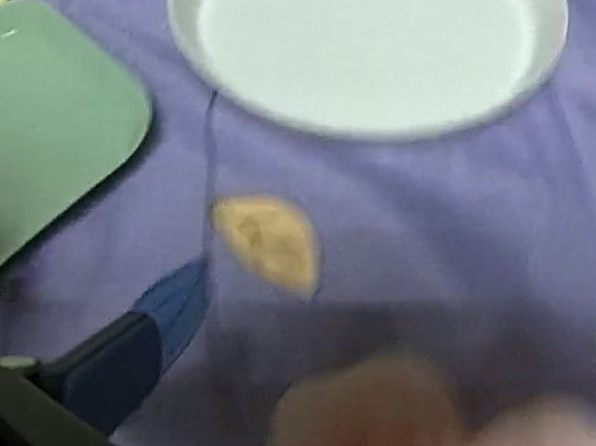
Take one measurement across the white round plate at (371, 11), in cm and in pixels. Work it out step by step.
True size ≈ 17.6 cm
Opposite edges: (168, 8), (568, 8)
Size in pixels = 568 − 168 = 400 px
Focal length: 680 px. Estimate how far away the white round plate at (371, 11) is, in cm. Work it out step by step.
Distance from the camera = focal length × true size ÷ size in pixels = 680 × 17.6 ÷ 400 = 29.9 cm
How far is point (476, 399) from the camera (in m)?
0.194
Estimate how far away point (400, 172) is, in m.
0.244
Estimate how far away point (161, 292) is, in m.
0.212
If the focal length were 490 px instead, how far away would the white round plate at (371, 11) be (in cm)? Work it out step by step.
Distance from the camera = focal length × true size ÷ size in pixels = 490 × 17.6 ÷ 400 = 21.6 cm
